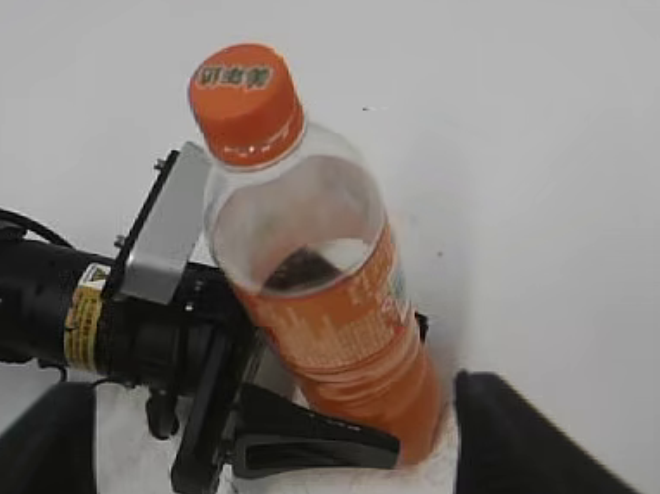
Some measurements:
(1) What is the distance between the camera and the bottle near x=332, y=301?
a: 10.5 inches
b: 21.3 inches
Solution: a
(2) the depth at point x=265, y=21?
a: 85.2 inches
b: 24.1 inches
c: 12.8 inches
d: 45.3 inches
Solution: b
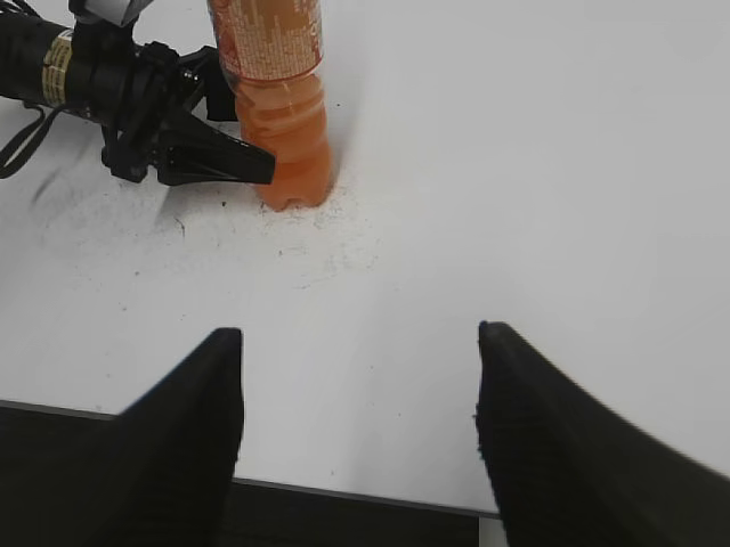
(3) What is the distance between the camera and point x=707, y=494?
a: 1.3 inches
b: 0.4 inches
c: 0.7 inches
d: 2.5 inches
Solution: d
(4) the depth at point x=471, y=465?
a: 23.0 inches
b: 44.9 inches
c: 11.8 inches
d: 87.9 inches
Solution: c
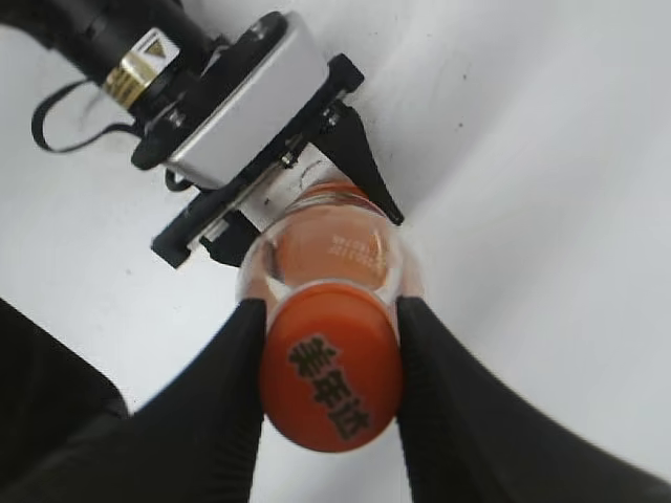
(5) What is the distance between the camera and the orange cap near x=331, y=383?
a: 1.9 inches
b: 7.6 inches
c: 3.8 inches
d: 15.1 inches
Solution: c
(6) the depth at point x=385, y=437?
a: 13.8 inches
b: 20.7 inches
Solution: a
